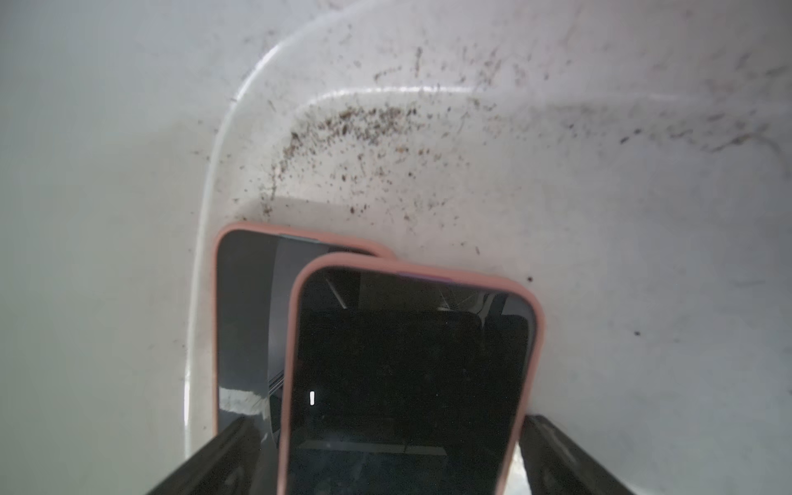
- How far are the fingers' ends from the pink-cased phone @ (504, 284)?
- 5.6 cm
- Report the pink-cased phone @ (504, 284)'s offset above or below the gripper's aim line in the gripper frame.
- 4.3 cm up
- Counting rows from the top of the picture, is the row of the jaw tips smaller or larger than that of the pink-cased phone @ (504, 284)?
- larger
